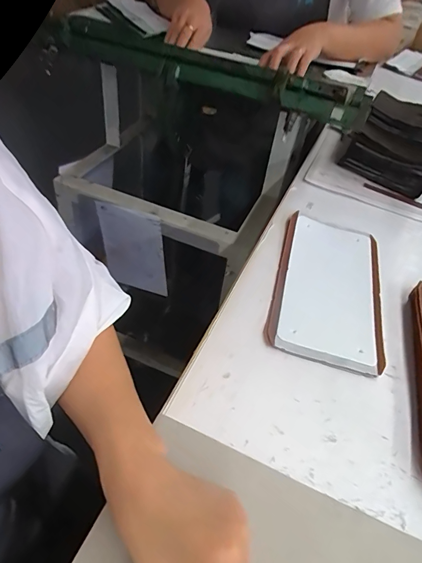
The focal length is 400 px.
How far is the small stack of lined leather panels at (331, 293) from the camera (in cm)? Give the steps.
Edge pixels: (322, 222), (323, 364)
True span ~ 18.0 cm
Span in pixels = sqrt((323 - 322)**2 + (364 - 222)**2) = 142 px
Depth = focal length * true span / span in pixels = 400 * 18.0 / 142 = 50.7 cm
